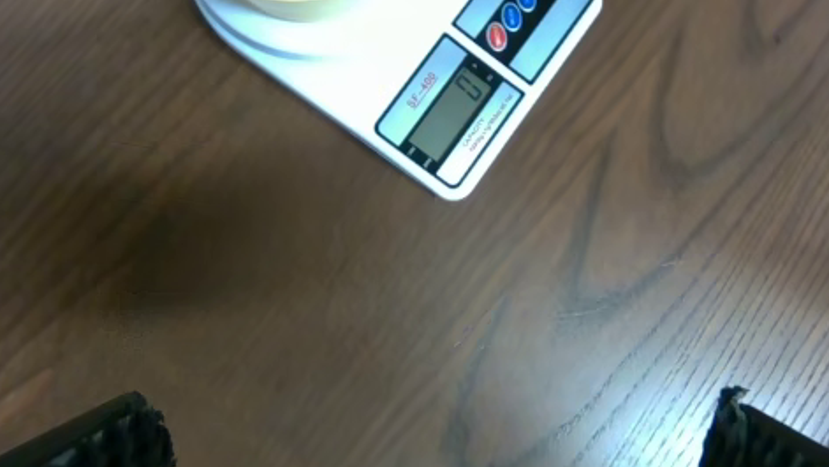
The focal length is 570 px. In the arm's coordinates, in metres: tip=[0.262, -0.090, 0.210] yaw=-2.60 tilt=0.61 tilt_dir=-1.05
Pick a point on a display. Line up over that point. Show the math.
Display: pixel (463, 97)
Spot straight below the gripper: (429, 356)
Gap right in the image ~ 0.017 m
Gap up in the image ~ 0.138 m
Image right, in the arm's axes = (cos(yaw), sin(yaw)) = (cos(-2.60), sin(-2.60)) = (-0.857, -0.516)
Image up, in the arm's axes = (-sin(yaw), cos(yaw)) = (0.516, -0.857)
Move = gap right * image right + gap up * image up = 0.017 * (-0.857, -0.516) + 0.138 * (0.516, -0.857) = (0.057, -0.127) m
Target = tip + move = (0.262, -0.090) + (0.057, -0.127) = (0.319, -0.217) m
Length of the move = sqrt(0.057**2 + (-0.127)**2) = 0.139 m
Lined up already (within 0.02 m)? 0.139 >= 0.02, so no
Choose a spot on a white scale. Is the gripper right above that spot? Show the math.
White scale: pixel (425, 66)
Spot straight below the gripper: (429, 356)
Gap right in the image ~ -0.004 m
Gap up in the image ~ 0.154 m
Image right, in the arm's axes = (cos(yaw), sin(yaw)) = (cos(-2.60), sin(-2.60)) = (-0.857, -0.516)
Image up, in the arm's axes = (-sin(yaw), cos(yaw)) = (0.516, -0.857)
Move = gap right * image right + gap up * image up = -0.004 * (-0.857, -0.516) + 0.154 * (0.516, -0.857) = (0.083, -0.130) m
Target = tip + move = (0.262, -0.090) + (0.083, -0.130) = (0.345, -0.220) m
Length of the move = sqrt(0.083**2 + (-0.130)**2) = 0.154 m
Lined up (within 0.02 m)? 0.154 >= 0.02, so no
